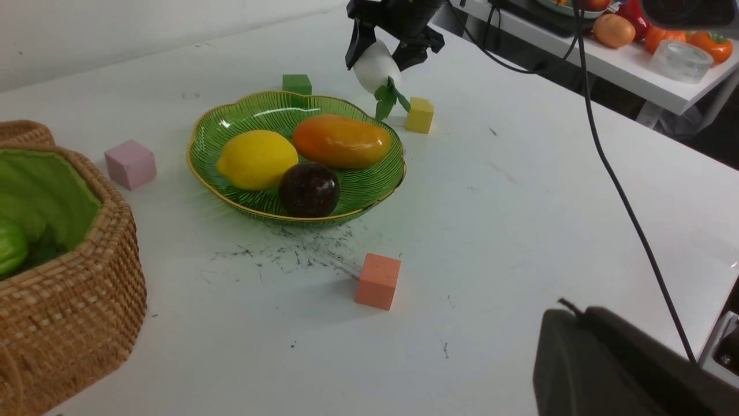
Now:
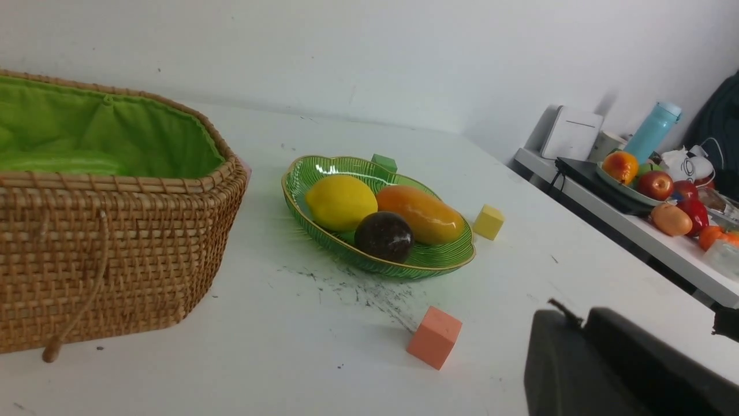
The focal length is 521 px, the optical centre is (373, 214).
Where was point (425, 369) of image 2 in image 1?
[375, 314]
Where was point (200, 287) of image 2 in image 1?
[132, 323]
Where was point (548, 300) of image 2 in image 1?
[490, 186]
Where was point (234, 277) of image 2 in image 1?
[169, 285]
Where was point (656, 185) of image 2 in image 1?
out of view
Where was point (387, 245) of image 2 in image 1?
[311, 200]
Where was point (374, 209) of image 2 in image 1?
[292, 159]
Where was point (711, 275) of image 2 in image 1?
[657, 84]
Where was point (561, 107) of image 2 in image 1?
out of view
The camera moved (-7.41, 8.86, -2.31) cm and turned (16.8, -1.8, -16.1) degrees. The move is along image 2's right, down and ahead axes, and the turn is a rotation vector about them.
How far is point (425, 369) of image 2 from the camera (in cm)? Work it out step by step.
Same point in image 1: (375, 314)
Lens distortion: small
Corrected for the turn = (375, 314) rotated by (-16.8, 1.8, 16.1) degrees = (339, 483)
Disparity in y = 483 - 369 = 114 px
Pixels from centre = 483 - 214 = 269 px
Depth = (focal length * move down - pixels from centre * move ahead) / disparity = (521 * 8.86 - 269 * (-2.31)) / 114 = (4616.06 - (-621.39)) / 114 = 5237.45 / 114 = 45.9 cm
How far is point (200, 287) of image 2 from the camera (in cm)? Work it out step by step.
Same point in image 1: (132, 323)
Lens distortion: small
Corrected for the turn = (132, 323) rotated by (-16.8, 1.8, 16.1) degrees = (86, 414)
Disparity in y = 414 - 287 = 127 px
Pixels from centre = 414 - 214 = 200 px
Depth = (focal length * move down - pixels from centre * move ahead) / disparity = (521 * 8.86 - 200 * (-2.31)) / 127 = (4616.06 - (-462)) / 127 = 5078.06 / 127 = 40.0 cm
